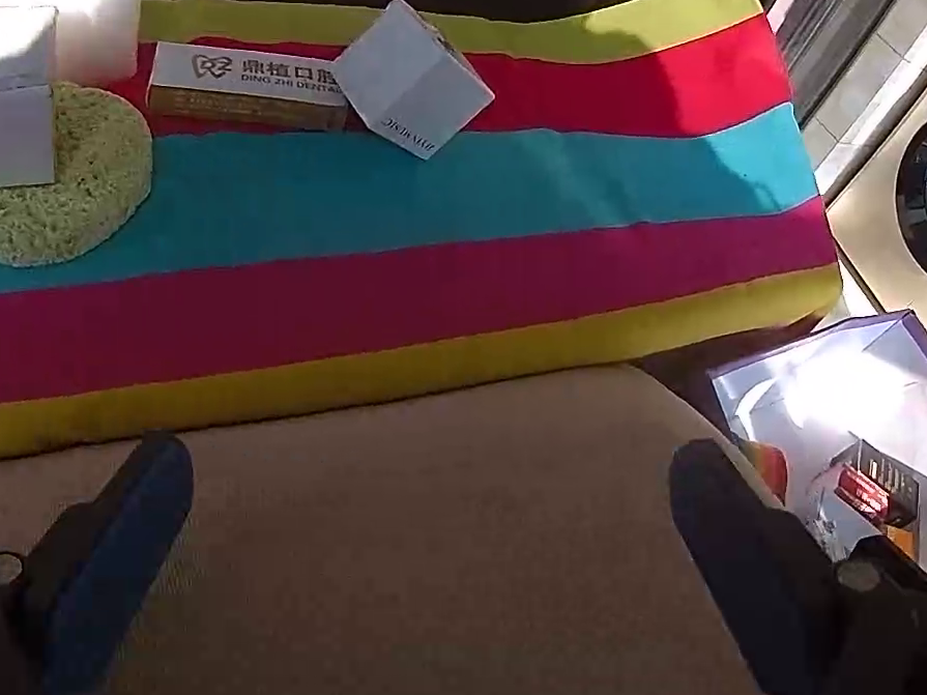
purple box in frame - yes
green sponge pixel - [47, 197]
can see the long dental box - yes
